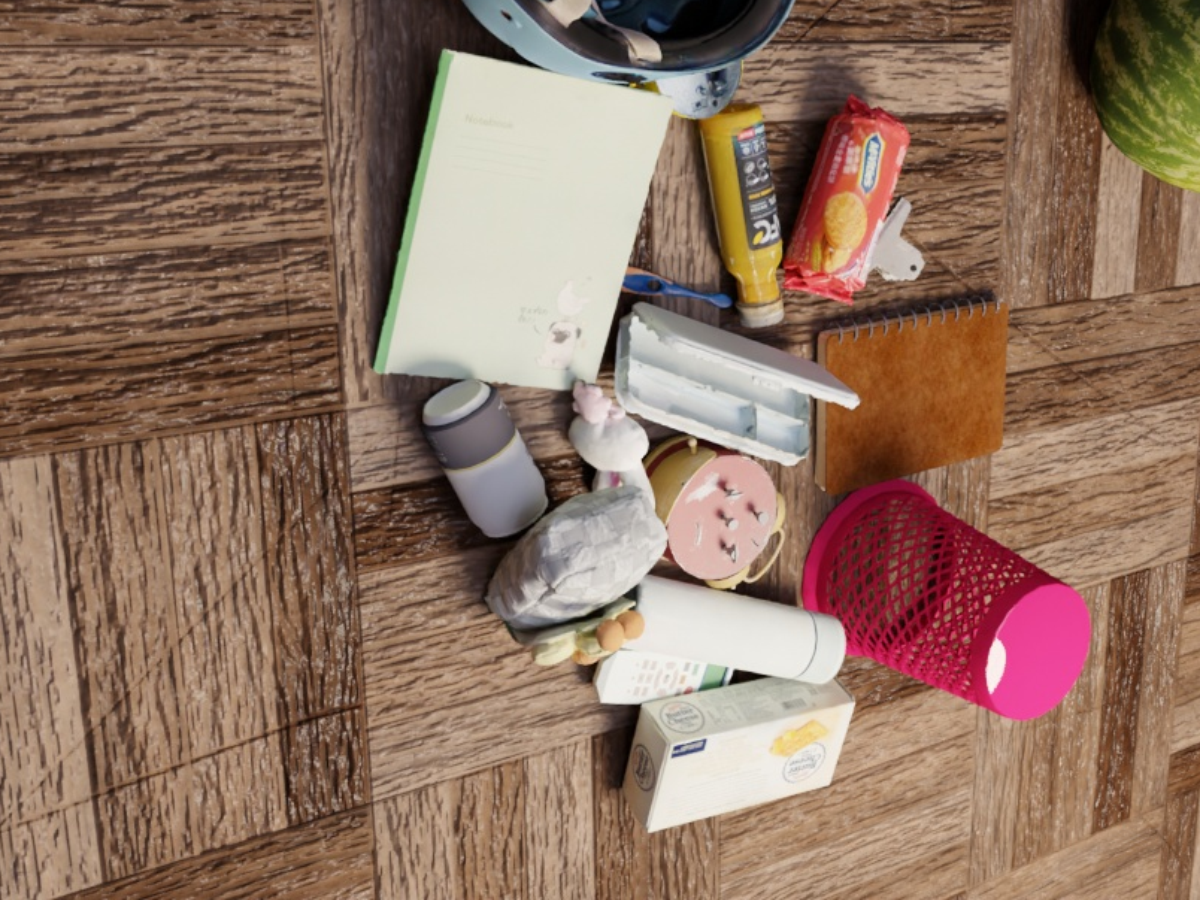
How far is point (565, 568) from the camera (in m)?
1.022
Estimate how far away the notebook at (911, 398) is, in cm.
132.7
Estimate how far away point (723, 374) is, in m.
1.096
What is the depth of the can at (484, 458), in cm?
106.9
